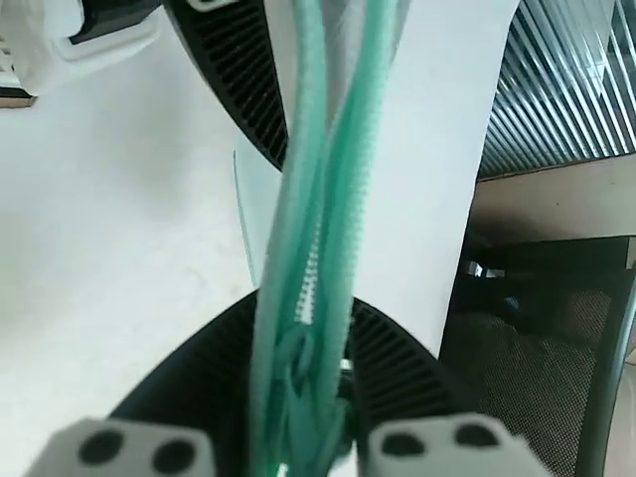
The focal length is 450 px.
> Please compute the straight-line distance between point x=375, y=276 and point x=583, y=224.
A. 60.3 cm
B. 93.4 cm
B
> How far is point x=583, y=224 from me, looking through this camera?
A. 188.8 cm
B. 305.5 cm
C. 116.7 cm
C
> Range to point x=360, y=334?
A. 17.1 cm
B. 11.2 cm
B
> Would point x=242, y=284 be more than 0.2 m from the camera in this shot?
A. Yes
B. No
A
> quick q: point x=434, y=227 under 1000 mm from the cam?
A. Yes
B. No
A
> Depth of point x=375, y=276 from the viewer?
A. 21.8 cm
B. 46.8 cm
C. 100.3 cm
B
